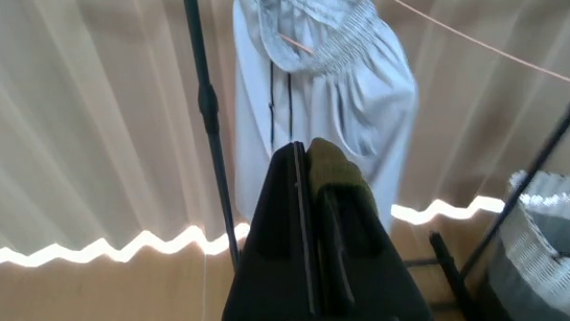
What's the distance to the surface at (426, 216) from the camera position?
roughly 134.9 cm
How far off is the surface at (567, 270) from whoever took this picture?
roughly 76.8 cm
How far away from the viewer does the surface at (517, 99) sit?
roughly 100.6 cm
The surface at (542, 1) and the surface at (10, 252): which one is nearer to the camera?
the surface at (542, 1)
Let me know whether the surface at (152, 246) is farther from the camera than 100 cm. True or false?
true
